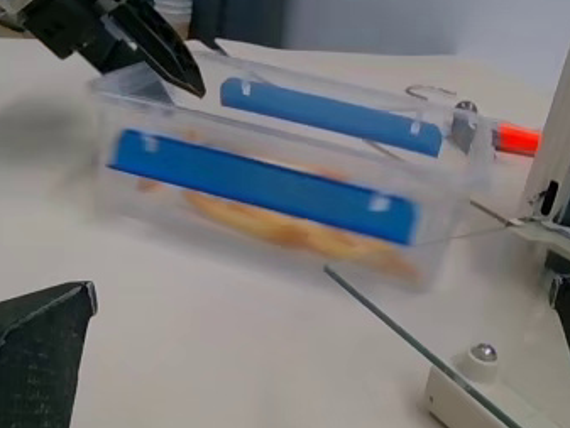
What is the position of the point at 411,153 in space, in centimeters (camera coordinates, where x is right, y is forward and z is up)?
(7.5, 39.9, 3.6)

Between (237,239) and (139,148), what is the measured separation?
0.221 ft

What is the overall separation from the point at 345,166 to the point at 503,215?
0.555ft

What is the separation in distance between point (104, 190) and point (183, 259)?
6.4cm

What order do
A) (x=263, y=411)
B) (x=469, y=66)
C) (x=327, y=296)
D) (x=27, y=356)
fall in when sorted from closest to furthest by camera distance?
1. (x=27, y=356)
2. (x=263, y=411)
3. (x=327, y=296)
4. (x=469, y=66)

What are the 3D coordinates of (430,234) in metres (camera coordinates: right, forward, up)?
(0.069, 0.317, -0.010)

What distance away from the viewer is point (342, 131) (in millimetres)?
398

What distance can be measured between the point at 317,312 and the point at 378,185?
6.5cm

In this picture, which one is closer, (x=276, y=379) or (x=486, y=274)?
(x=276, y=379)

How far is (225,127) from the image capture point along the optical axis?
0.315 m

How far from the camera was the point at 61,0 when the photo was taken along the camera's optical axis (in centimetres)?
34.5

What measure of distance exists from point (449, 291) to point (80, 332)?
9.96 inches

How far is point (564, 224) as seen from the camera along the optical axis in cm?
33.6

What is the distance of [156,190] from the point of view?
13.58 inches

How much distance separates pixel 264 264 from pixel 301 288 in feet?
0.086

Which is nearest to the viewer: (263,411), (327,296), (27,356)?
(27,356)

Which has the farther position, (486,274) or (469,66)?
(469,66)

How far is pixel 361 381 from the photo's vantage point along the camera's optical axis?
25.1 centimetres

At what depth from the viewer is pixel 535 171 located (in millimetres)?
335

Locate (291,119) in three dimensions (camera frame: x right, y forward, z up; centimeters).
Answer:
(0.4, 40.2, 5.6)

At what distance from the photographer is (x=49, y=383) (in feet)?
0.273

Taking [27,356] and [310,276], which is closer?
[27,356]

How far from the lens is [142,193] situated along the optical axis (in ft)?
1.141
